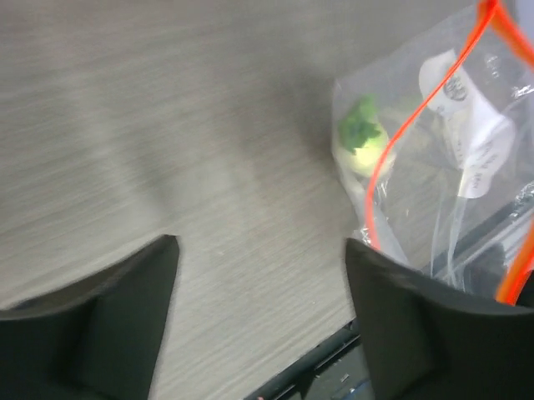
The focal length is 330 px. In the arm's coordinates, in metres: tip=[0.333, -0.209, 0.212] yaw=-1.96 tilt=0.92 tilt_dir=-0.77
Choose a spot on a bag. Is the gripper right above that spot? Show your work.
Bag: pixel (440, 189)
Where the gripper would land: (174, 210)
Gap right in the picture ≈ 0.403 m
Gap up in the picture ≈ 0.019 m
Picture right, in the arm's axes = (cos(yaw), sin(yaw)) = (cos(-1.96), sin(-1.96)) = (-0.379, -0.925)
Picture up, in the arm's axes = (-sin(yaw), cos(yaw)) = (0.925, -0.379)
Move = gap right × picture right + gap up × picture up = 0.403 × (-0.379, -0.925) + 0.019 × (0.925, -0.379) = (-0.135, -0.380) m
Goal = tip + move = (0.333, -0.209) + (-0.135, -0.380) = (0.198, -0.589) m
Distance to move = √((-0.135)² + (-0.380)²) = 0.403 m
Lined up (within 0.02 m)? 0.403 ≥ 0.02, so no
